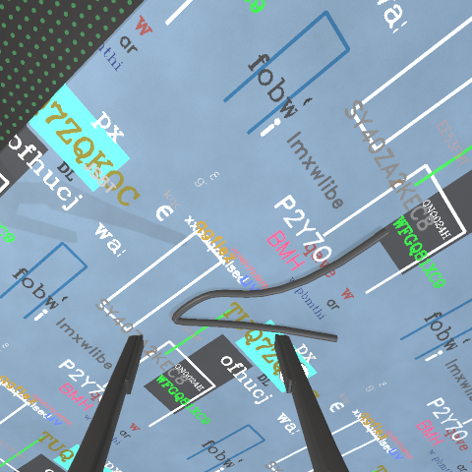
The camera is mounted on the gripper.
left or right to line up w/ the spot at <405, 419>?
Right.
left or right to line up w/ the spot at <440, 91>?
Right.
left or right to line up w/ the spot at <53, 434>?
Left.
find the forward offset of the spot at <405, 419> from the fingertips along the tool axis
About 7 cm.
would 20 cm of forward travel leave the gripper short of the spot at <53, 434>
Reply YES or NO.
NO.
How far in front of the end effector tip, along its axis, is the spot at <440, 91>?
About 8 cm.
